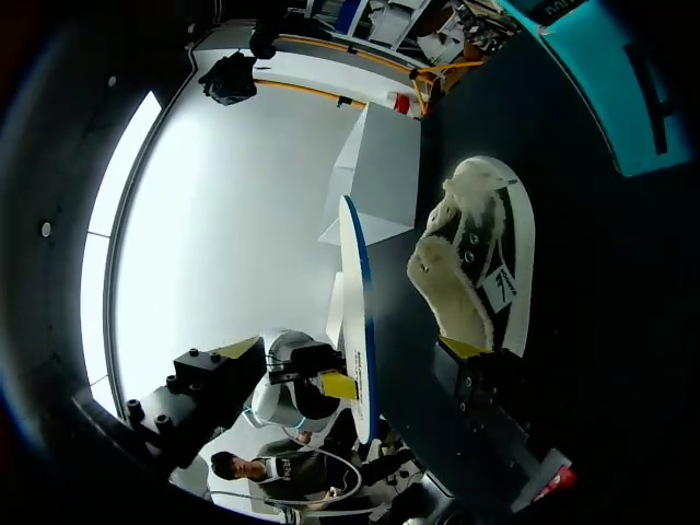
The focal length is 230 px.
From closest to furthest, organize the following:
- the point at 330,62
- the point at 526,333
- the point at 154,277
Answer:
1. the point at 526,333
2. the point at 154,277
3. the point at 330,62

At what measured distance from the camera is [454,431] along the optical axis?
0.684ft

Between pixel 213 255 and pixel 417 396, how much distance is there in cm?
156.5

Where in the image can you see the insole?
(356, 307)

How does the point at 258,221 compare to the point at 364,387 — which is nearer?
the point at 364,387

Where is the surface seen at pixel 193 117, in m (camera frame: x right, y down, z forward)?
(-1.390, -1.256, 1.372)

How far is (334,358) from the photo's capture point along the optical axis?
292 mm

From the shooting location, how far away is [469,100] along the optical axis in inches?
11.85

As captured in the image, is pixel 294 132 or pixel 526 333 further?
pixel 294 132

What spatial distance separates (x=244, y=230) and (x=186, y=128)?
1148 millimetres

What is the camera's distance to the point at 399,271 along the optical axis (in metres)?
0.467

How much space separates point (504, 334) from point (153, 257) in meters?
1.964

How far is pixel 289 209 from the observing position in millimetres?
1591

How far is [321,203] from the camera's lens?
1.660m

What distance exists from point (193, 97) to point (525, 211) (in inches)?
99.06

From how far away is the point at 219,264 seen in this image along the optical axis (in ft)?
4.689

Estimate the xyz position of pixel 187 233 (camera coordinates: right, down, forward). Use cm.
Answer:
(-118.9, -19.6, 136.4)

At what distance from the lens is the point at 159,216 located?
1292mm
